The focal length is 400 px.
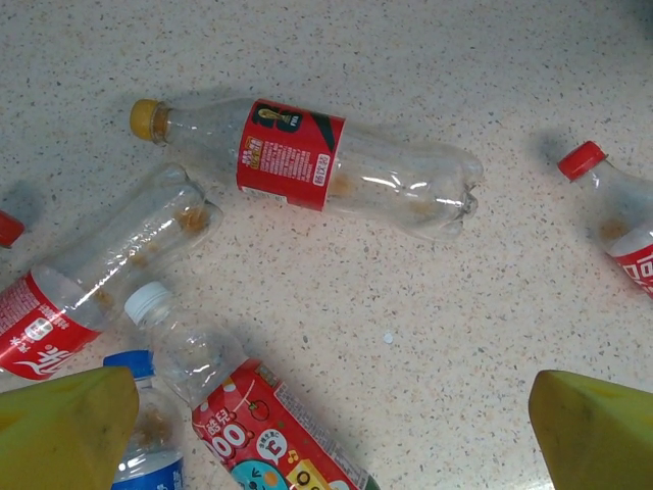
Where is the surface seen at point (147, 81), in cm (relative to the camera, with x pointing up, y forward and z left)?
(14.3, 34.6, 15.7)

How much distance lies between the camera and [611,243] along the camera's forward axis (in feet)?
1.049

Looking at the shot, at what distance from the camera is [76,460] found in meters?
0.073

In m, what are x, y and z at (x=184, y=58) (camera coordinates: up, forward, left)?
(0.166, 0.353, 0.127)

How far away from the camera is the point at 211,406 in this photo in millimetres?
234

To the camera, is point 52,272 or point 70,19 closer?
point 52,272

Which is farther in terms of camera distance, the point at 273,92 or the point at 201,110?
the point at 273,92

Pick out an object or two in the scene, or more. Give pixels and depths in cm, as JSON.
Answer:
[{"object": "yellow-capped bottle", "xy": [306, 168], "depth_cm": 26.5}, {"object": "colourful-labelled bottle", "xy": [260, 413], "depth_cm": 23.4}, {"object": "blue-capped bottle", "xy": [143, 449], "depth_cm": 23.6}]

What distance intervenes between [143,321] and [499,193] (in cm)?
29.5

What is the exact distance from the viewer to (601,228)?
0.333 meters

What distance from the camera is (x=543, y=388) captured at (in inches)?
3.49

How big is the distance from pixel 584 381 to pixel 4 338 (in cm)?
29.1

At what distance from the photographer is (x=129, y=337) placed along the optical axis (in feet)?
0.976

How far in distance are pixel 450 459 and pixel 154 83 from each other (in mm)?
389

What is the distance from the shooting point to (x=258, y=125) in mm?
265

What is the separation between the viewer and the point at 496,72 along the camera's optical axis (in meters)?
0.365

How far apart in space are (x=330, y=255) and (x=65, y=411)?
25.4 cm
